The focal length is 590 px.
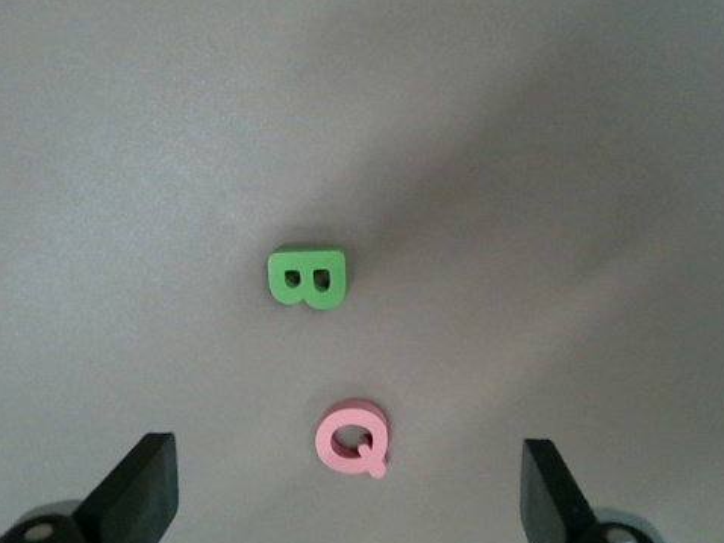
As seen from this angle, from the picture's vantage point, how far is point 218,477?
275mm

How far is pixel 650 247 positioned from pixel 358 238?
0.126 metres

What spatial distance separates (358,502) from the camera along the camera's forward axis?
281 mm

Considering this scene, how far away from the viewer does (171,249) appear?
24.4 centimetres

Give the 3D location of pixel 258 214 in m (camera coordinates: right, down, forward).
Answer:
(-0.042, -0.023, 0.240)

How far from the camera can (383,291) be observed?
251 millimetres

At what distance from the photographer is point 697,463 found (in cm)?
28.0

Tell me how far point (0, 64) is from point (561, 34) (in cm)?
21.4

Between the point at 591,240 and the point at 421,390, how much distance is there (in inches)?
3.90

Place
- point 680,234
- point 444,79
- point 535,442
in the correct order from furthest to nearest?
point 680,234 → point 444,79 → point 535,442

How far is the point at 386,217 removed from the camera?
0.242m

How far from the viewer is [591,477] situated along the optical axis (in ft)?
0.920

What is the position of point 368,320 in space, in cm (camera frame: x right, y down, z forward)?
(0.3, 2.1, 25.5)

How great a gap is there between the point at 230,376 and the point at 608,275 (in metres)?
0.170

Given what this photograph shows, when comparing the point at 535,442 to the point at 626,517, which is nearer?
the point at 535,442

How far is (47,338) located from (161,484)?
13.9 cm

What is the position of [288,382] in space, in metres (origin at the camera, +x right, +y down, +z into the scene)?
(-0.032, 0.049, 0.262)

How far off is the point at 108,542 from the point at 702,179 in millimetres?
246

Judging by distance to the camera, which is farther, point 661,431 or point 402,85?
point 661,431

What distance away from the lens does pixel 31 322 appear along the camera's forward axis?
0.251 metres

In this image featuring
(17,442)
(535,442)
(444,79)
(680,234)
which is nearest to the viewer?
(535,442)

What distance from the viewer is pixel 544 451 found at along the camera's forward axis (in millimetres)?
140

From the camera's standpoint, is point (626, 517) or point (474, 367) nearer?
point (474, 367)
